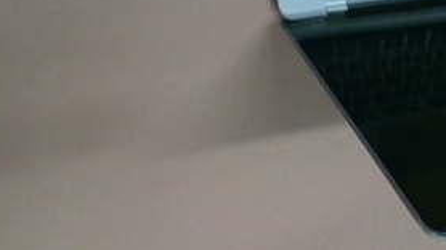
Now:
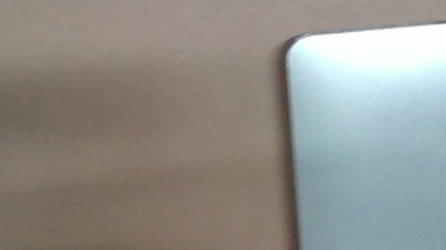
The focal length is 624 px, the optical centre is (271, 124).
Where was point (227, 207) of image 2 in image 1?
out of view
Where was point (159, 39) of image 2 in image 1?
out of view
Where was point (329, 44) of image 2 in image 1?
out of view
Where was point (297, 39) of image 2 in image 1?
out of view
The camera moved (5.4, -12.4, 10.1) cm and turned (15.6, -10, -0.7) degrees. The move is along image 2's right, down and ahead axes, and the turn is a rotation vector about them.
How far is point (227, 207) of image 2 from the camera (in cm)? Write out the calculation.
Same point in image 1: out of view, so can't triangulate
Estimated depth ~ 27.5 cm
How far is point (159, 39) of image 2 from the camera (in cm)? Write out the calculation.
Same point in image 1: out of view, so can't triangulate
Estimated depth ~ 25.5 cm
